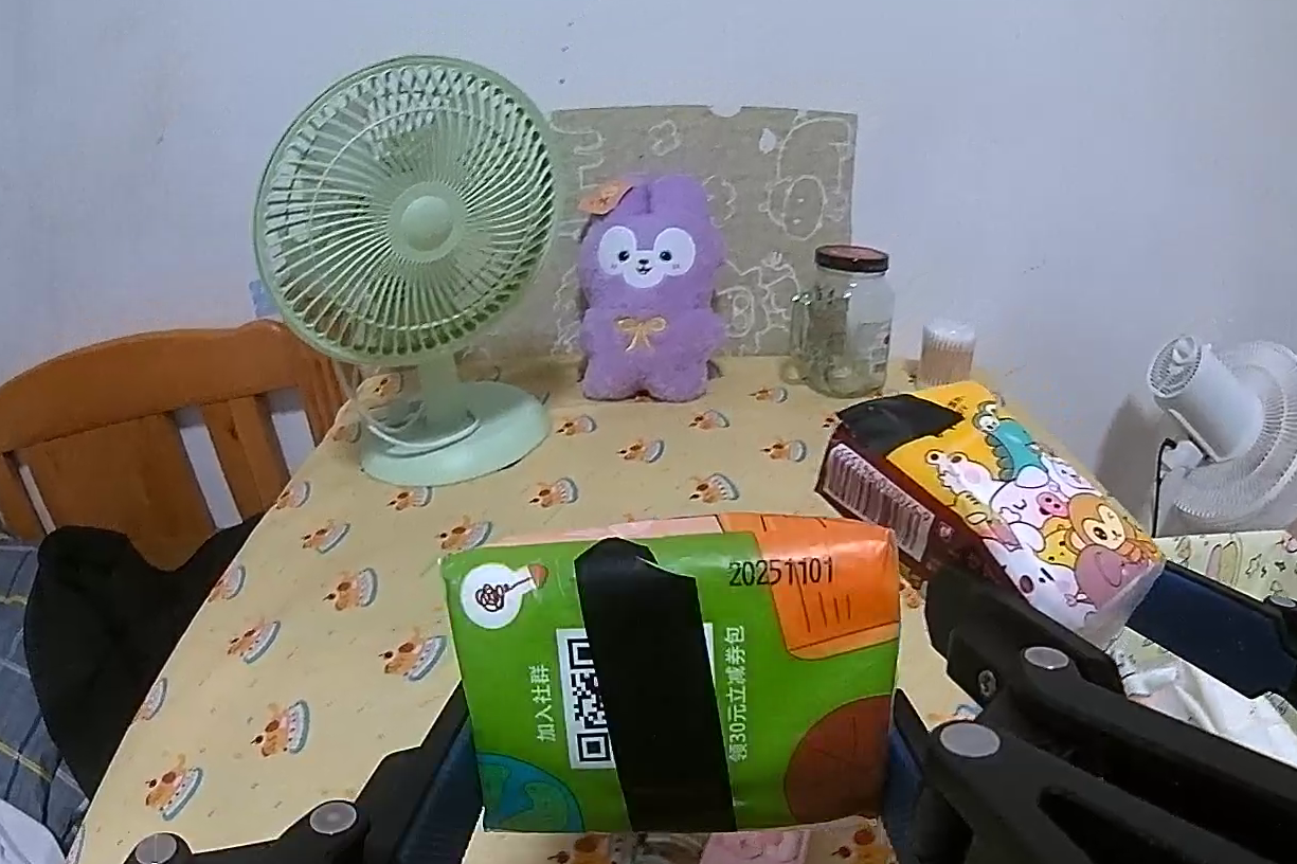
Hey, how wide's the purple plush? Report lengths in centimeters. 12.6 cm
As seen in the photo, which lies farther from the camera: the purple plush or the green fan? The purple plush
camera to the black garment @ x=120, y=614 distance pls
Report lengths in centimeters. 56.6 cm
